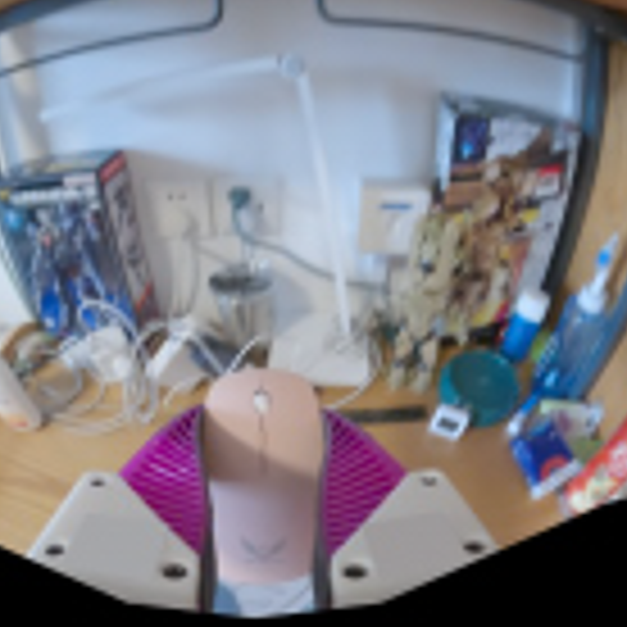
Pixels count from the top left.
The surface at x=488, y=124 sits 39cm from the camera.
Going straight from the surface at x=229, y=324 to the surface at x=393, y=393 covers 25cm.
Seen from the camera, the surface at x=247, y=261 lies at a depth of 58cm.
Depth comparison of the surface at x=11, y=129 and the surface at x=147, y=515: the farther is the surface at x=11, y=129.
The depth at the surface at x=393, y=393 is 56cm.
From the look of it, the surface at x=34, y=243 is 47cm from the camera.
